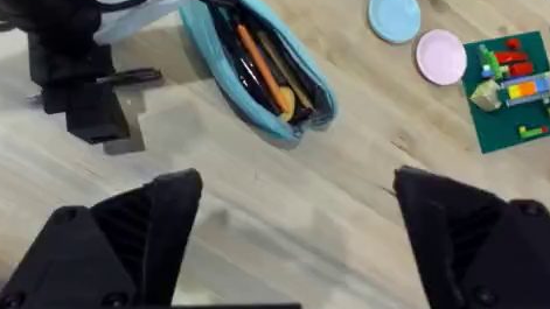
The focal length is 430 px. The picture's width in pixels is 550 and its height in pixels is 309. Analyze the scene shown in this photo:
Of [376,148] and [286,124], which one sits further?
[376,148]

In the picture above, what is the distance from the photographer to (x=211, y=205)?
509mm

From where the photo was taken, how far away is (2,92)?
1.551 ft

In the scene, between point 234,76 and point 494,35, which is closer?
point 234,76

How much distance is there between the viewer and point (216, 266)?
0.504m

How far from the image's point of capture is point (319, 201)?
53.8 cm

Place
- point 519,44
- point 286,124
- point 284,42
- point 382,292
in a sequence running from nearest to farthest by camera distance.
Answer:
point 284,42, point 286,124, point 382,292, point 519,44

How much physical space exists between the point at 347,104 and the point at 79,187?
33.6 centimetres

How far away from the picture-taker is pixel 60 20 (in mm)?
324

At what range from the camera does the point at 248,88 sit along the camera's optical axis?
19.63 inches

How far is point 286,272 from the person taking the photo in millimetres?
520

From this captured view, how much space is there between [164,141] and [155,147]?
1.1 cm

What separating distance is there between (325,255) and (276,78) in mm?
228

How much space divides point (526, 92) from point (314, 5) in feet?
0.980

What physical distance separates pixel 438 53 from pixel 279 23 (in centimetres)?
26.9

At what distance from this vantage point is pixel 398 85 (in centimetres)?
57.8

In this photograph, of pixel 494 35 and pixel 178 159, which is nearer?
pixel 178 159

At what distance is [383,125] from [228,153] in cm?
21.1

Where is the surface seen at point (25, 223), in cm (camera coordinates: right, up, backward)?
(-26.4, -7.3, -46.5)

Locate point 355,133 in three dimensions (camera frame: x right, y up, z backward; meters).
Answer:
(0.106, 0.028, -0.557)

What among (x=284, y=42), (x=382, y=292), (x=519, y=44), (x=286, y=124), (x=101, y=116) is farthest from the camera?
(x=519, y=44)

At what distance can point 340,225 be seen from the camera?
1.774ft

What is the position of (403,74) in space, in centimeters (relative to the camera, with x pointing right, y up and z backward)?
(17.8, 11.2, -58.2)
